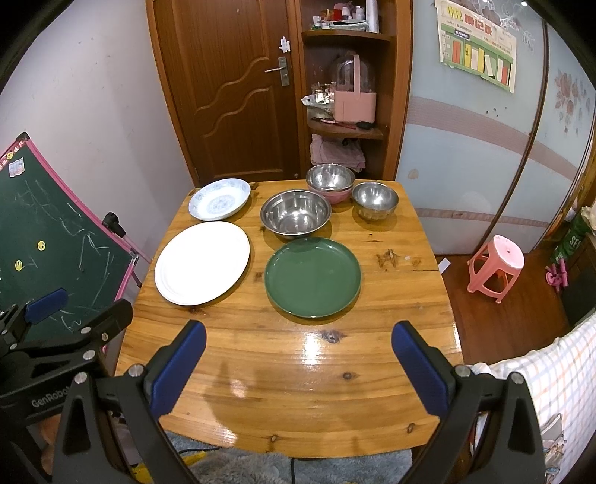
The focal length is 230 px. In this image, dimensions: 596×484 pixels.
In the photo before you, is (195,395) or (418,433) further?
(195,395)

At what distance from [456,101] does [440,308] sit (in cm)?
77.5

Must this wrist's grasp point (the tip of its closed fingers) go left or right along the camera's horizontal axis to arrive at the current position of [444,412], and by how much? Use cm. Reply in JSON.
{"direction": "right", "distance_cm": 5.1}

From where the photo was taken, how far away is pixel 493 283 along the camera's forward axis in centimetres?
104.6

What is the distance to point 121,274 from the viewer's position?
608mm

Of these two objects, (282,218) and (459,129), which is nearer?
(282,218)

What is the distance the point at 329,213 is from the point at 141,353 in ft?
1.59

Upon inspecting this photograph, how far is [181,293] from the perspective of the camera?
41.6cm

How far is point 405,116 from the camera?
24.89 inches

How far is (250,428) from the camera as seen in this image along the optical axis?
0.869 feet

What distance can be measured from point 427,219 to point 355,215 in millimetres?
733

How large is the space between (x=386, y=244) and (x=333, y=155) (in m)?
0.81

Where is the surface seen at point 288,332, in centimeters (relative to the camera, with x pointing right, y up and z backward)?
(-1.7, -12.7, -36.5)

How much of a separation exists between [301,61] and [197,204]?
1062 mm

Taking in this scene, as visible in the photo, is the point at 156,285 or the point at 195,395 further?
the point at 156,285

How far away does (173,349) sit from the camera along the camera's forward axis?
0.270 feet

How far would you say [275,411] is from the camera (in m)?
0.28

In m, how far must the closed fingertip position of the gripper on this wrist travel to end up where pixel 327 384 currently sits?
0.24

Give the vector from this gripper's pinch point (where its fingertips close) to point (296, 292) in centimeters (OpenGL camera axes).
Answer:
(-0.5, -2.8, -27.6)

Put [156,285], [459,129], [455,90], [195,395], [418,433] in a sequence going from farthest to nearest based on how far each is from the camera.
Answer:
[459,129]
[455,90]
[156,285]
[195,395]
[418,433]

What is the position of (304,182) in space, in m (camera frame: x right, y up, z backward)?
(0.015, 0.213, -0.633)

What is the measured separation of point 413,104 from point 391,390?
33.61 inches

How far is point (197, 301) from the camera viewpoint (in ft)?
1.28

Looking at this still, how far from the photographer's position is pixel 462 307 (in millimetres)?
1020

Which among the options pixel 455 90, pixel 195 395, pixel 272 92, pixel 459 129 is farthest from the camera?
pixel 272 92

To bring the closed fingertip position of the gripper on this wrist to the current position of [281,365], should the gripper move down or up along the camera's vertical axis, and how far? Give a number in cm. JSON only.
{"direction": "down", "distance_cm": 13.6}

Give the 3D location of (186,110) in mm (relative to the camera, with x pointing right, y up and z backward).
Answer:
(-753, 982, -1159)
